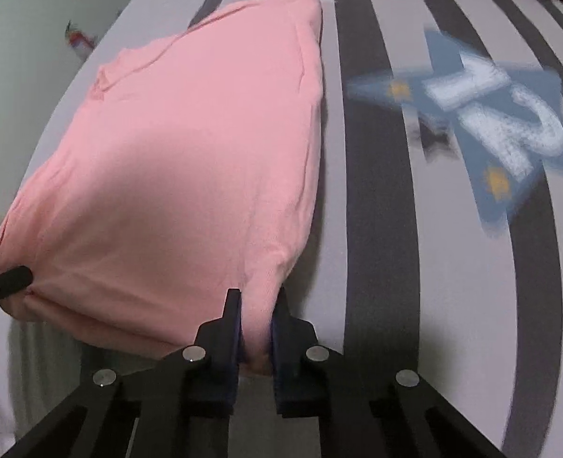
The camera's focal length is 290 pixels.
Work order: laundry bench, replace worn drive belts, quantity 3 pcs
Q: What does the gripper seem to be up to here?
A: It seems to be handling a piece of cloth, perhaps to fold or move it.
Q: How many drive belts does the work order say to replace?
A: 3 pcs
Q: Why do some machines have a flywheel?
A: A flywheel stores rotational energy and helps keep the machine's speed steady.
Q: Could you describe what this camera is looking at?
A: A piece of pink fabric lies over a surface with wide grey and dark stripes, and a blue and white design shows toward the upper right. Black gripper parts with round metal screws reach in from the bottom edge, right up against the cloth.
Q: Can you tell if the spot at (121, 108) is closer to the camera than the spot at (199, 284)?
A: Nope.
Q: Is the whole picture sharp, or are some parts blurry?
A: Some parts are blurry, especially toward the upper right.
